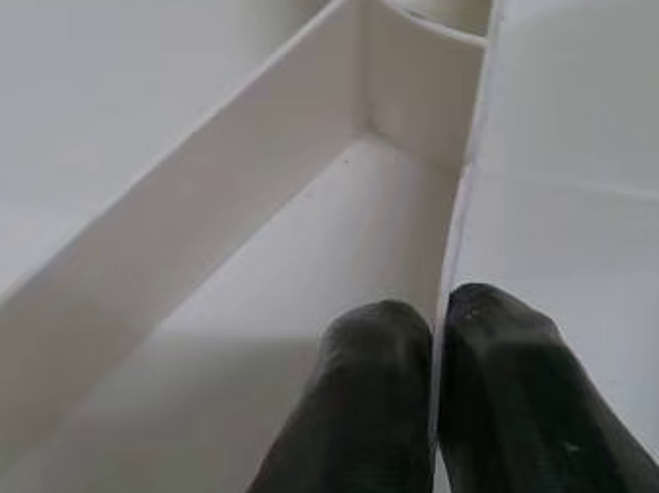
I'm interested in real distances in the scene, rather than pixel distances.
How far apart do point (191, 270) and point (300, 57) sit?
0.147 ft

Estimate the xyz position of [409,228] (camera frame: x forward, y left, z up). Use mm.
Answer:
(155, -16, 3)

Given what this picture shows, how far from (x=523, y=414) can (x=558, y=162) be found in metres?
0.10

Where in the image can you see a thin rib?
(461, 208)

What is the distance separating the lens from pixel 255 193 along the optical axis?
0.15 m

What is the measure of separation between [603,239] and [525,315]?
0.07 m

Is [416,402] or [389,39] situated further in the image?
[389,39]

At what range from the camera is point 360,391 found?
0.235 ft

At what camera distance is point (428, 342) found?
3.37 inches

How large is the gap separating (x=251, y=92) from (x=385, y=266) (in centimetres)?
4.1

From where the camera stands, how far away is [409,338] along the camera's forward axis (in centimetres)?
8.1

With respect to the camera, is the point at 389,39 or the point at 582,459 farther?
the point at 389,39

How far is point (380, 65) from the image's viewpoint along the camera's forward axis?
0.507 feet

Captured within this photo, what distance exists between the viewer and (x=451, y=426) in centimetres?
8.6

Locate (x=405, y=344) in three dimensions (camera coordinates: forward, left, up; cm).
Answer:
(8.0, -0.8, -1.0)

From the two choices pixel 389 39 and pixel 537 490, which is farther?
pixel 389 39

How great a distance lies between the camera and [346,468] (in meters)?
0.06

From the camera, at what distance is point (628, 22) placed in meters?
0.17
